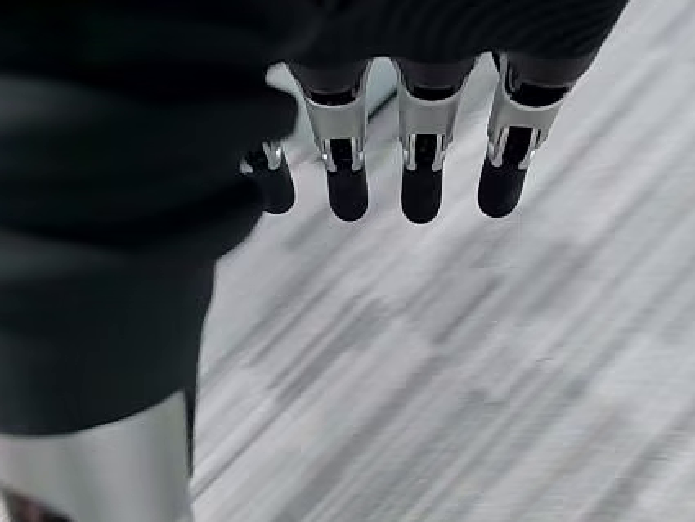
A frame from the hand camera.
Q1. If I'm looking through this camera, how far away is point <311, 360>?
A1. I'd say 74.1 cm.

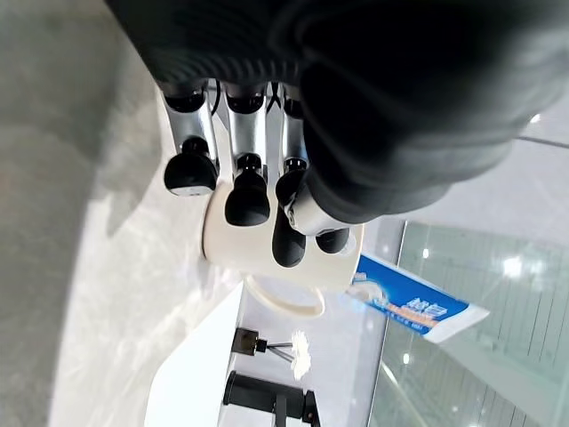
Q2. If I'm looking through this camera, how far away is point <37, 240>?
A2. I'd say 9.6 cm.

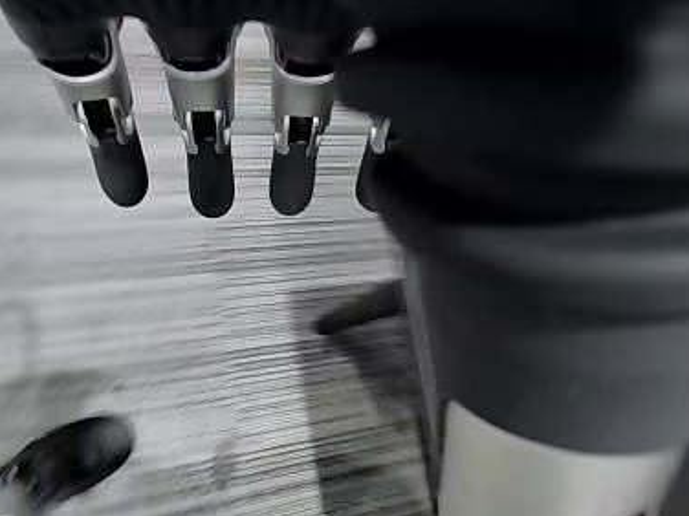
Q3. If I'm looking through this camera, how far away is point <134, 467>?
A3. I'd say 53.7 cm.

